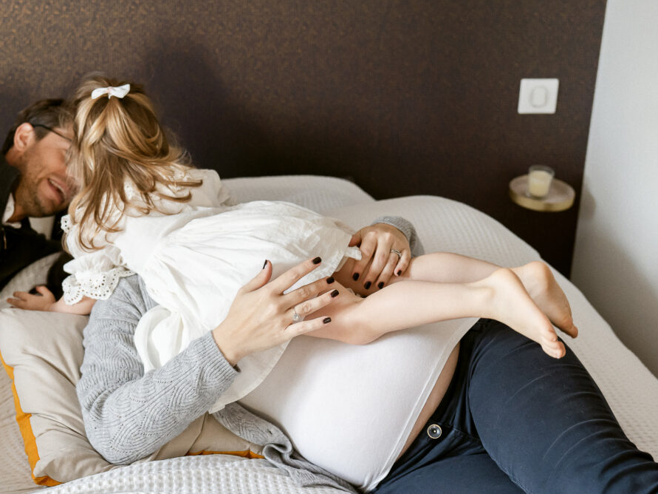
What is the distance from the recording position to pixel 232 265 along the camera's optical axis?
1184 millimetres

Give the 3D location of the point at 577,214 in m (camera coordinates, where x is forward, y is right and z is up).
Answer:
(2.27, 0.87, 0.11)

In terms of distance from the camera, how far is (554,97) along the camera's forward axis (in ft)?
6.82

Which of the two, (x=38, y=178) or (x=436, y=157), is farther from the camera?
(x=436, y=157)

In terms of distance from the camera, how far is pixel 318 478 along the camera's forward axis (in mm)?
1098

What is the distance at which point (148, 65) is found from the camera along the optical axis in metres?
1.87

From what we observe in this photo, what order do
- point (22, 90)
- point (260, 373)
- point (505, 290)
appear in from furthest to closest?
point (22, 90)
point (260, 373)
point (505, 290)

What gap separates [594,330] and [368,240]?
0.57 meters

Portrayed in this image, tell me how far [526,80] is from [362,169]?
0.59m

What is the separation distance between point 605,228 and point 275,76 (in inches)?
45.6

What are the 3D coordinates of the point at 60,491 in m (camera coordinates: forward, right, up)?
(1.01, -0.42, -0.38)

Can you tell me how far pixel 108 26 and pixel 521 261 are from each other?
129cm

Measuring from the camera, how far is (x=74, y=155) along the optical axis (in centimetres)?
139

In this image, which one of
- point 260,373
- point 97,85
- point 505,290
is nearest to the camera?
point 505,290

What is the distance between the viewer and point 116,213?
1.32 metres

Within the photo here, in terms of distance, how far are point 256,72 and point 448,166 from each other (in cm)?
70

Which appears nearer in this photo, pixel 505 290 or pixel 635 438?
pixel 505 290

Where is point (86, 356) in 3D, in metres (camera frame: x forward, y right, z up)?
(1.28, -0.48, -0.22)

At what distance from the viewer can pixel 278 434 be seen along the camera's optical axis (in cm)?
117

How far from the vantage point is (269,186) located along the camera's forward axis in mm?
1891

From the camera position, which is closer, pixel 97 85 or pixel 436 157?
pixel 97 85

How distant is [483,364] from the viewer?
44.6 inches

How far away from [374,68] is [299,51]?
0.24 metres
